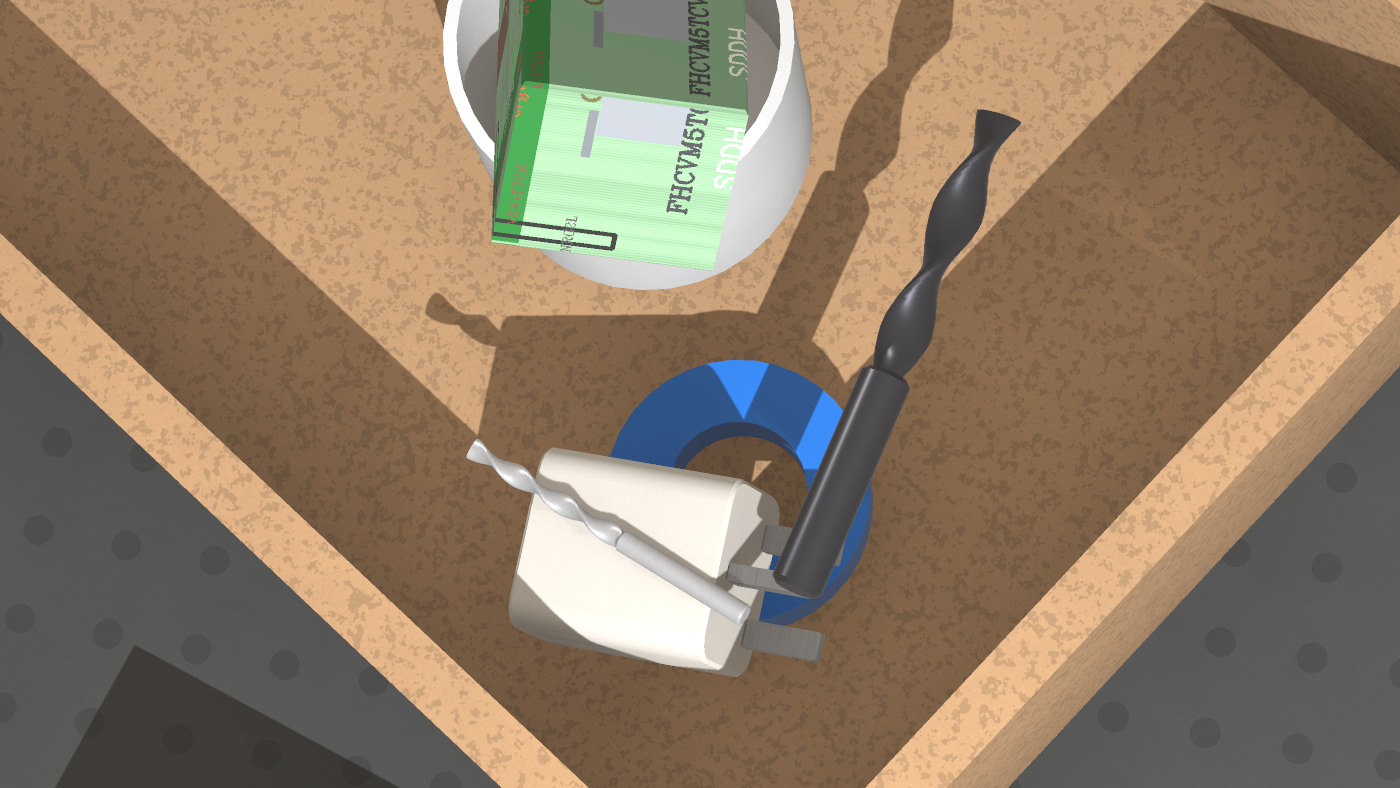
1. what depth is the plug located at [631, 599] at
A: 186.0 cm
B: 106.3 cm
B
2. If I'm looking through this camera, how far away is the surface at [1352, 17]?
A: 179.4 cm
B: 306.9 cm
C: 104.8 cm
D: 525.1 cm
C
3. Give the depth of the surface at [1033, 138] relative to the camera.
A: 113.5 cm
B: 241.5 cm
A
4. Distance, the plug located at [631, 599] to the surface at [1352, 17]?
A: 11.7 cm
B: 6.7 cm
C: 20.2 cm
C
5. Judging from the image, how far is the surface at [1079, 55] from the surface at [1254, 92]?
A: 2.0 cm
B: 4.2 cm
B
6. How far from the camera would you say the surface at [205, 536] is?
A: 64.2 cm
B: 200.5 cm
C: 113.5 cm
C
7. Let me know the depth of the surface at [784, 337].
A: 180.0 cm
B: 113.1 cm
C: 286.4 cm
B
8. What depth would a depth sensor at the camera report for the surface at [1079, 55]?
A: 113.8 cm
B: 53.8 cm
C: 25.4 cm
D: 240.7 cm
A
